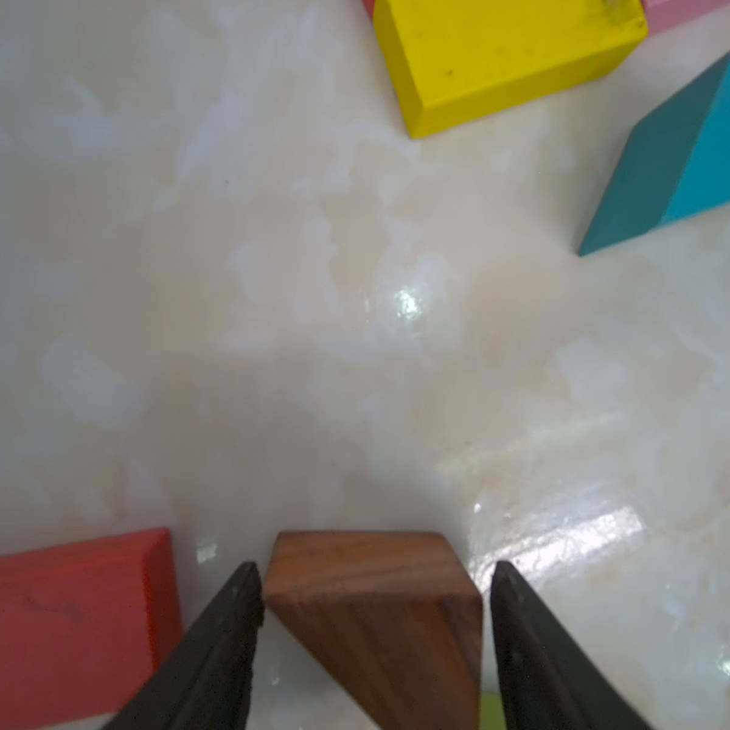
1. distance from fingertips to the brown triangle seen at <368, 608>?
17 mm
